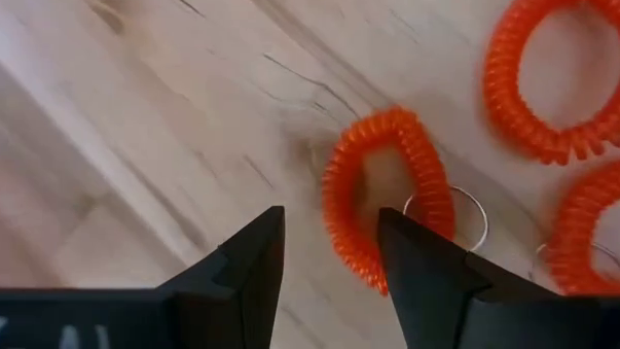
When the orange-red spring keychain located at (548, 143) is dragged toward the photo's centre, which side of it trails, left or right?
right
From the wrist camera's view, if the gripper slides left, is it moving toward or away from the orange-red spring keychain located at (548, 143)?
away from
Sliding the coil located at (606, 185) straight sideways out of the frame, which way is the longer trip, left or right?
left
If a wipe transition reveals the image starting from the left edge, is the gripper revealed after or before the coil located at (606, 185)?
before
